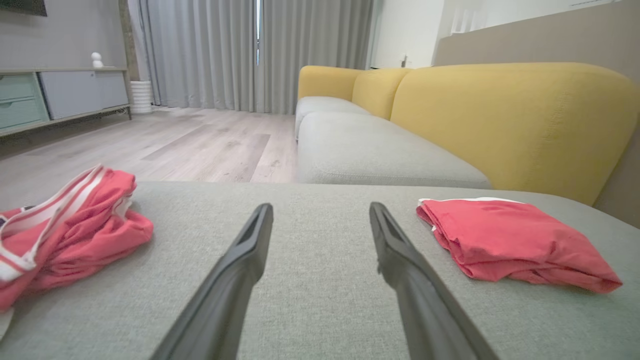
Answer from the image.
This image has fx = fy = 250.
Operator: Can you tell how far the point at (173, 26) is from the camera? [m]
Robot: 3.071 metres
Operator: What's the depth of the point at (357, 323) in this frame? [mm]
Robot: 203 millimetres
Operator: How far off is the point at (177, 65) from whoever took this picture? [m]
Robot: 3.259 metres
